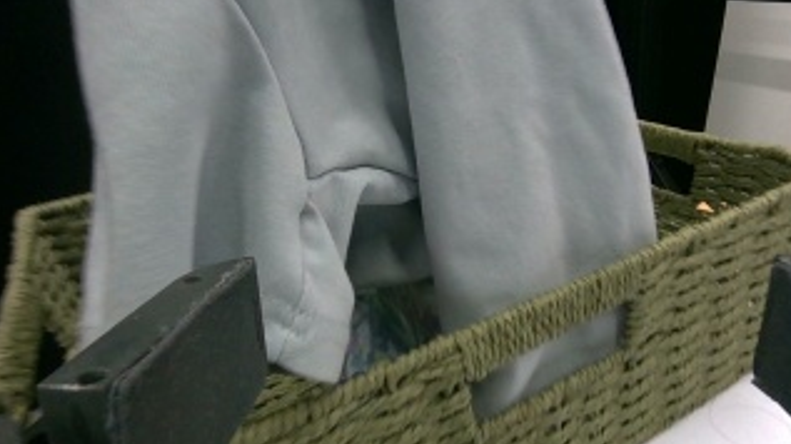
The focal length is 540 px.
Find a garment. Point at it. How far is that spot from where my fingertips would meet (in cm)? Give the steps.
Where the fingertips would meet: pixel (506, 275), depth: about 11.2 cm
Garment: pixel (497, 133), depth: about 19.2 cm
Forward = object depth - fingertip depth = 19.2 - 11.2 = 8.0 cm
Right of the fingertips: about 0.3 cm
Down from the fingertips: about -4.6 cm
Distance = sqrt(forward^2 + right^2 + down^2) = sqrt(8.0^2 + 0.3^2 + (-4.6)^2) = 9.2 cm
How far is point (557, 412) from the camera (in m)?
0.227
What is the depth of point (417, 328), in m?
0.234
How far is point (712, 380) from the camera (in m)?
0.287
